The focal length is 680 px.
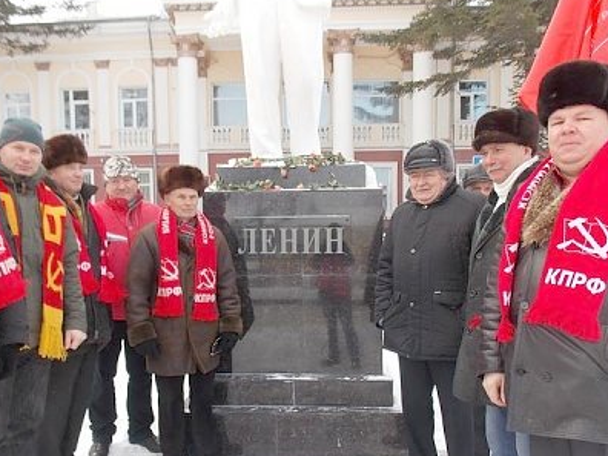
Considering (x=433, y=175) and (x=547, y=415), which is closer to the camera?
(x=547, y=415)

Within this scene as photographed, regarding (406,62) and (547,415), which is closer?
(547,415)

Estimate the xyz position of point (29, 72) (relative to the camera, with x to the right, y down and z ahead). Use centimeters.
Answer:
(-1091, -616, 2722)

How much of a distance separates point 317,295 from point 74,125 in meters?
25.0

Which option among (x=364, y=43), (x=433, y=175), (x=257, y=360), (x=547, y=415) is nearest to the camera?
(x=547, y=415)

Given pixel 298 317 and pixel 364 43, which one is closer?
pixel 298 317

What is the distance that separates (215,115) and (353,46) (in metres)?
5.93

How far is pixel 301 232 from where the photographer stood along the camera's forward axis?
4579mm

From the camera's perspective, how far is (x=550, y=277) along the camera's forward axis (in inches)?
90.3

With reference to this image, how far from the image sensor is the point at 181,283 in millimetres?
4113

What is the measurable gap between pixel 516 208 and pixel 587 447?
90 cm

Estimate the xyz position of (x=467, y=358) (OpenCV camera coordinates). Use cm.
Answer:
(80, 64, 336)

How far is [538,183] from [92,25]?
83.7ft

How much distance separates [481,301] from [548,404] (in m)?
1.07

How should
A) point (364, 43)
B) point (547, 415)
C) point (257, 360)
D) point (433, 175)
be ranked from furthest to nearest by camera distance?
point (364, 43), point (257, 360), point (433, 175), point (547, 415)

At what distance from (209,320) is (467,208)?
1.65 m

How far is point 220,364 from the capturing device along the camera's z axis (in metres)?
4.56

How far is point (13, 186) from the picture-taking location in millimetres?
3299

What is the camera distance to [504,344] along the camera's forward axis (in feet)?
8.71

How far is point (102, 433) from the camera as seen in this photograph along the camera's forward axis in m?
4.62

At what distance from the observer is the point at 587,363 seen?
2.24 m

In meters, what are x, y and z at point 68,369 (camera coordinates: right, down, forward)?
(-1.36, 0.81, 3.85)

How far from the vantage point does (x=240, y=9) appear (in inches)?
219
